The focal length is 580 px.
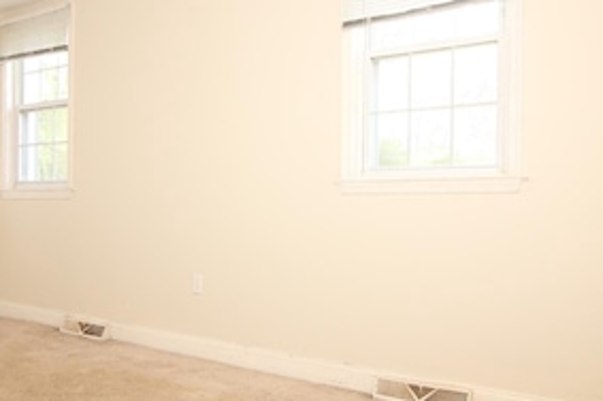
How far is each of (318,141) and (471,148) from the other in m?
0.87

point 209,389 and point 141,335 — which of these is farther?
point 141,335

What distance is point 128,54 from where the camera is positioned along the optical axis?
14.3 ft

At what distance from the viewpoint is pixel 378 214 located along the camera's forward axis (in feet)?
10.9

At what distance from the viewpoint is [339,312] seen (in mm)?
3420

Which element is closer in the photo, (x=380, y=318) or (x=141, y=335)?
(x=380, y=318)

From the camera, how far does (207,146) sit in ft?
13.0

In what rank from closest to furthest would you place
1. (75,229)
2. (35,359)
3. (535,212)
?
(535,212)
(35,359)
(75,229)

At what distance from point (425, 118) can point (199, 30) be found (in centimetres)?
170

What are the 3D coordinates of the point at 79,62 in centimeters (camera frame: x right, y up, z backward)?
(-183, 112, -463)

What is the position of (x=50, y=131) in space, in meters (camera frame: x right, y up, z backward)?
(-2.25, 0.61, -5.00)

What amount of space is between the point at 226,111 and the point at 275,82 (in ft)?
1.37

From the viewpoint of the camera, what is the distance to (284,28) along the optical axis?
365 cm

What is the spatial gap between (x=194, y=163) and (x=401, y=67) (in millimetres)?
1523

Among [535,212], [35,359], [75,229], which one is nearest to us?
[535,212]

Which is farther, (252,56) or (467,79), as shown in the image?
(252,56)

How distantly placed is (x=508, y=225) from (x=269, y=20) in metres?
1.89

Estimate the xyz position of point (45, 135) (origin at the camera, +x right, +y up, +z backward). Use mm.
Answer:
(-2309, 581, -5033)

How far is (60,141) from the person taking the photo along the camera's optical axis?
4.93m

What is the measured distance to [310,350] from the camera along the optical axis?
3.52 metres

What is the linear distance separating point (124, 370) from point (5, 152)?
273 cm

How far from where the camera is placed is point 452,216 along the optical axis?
3107 millimetres

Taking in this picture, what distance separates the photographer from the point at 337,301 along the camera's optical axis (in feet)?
11.3
